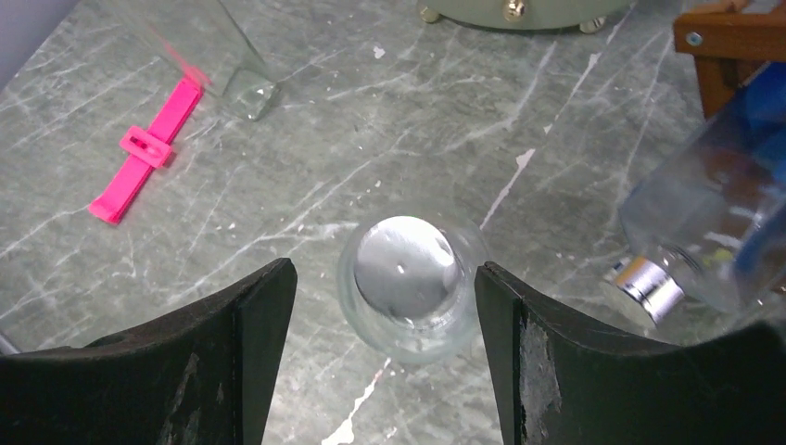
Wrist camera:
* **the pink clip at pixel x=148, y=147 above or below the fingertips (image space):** above
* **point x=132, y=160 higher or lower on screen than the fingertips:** higher
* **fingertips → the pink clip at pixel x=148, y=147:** 0.347 m
